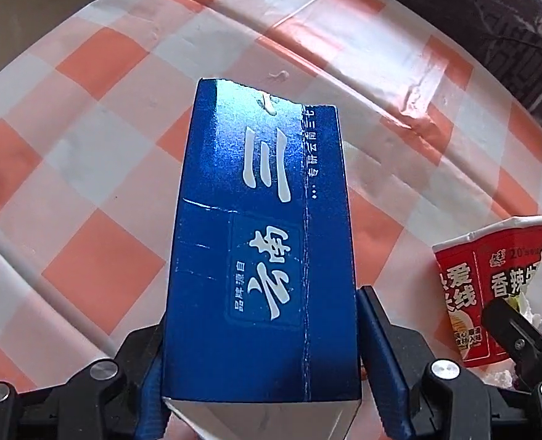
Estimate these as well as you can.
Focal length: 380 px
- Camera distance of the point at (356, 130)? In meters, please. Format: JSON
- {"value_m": 0.264}
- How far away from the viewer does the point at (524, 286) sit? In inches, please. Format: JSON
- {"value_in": 7.6}
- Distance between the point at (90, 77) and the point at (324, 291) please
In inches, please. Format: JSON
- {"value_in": 9.4}
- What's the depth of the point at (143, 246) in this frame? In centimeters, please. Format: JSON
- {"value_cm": 21.6}
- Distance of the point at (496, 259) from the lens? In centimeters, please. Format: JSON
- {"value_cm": 20.4}
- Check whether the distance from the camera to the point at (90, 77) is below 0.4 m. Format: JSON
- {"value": true}
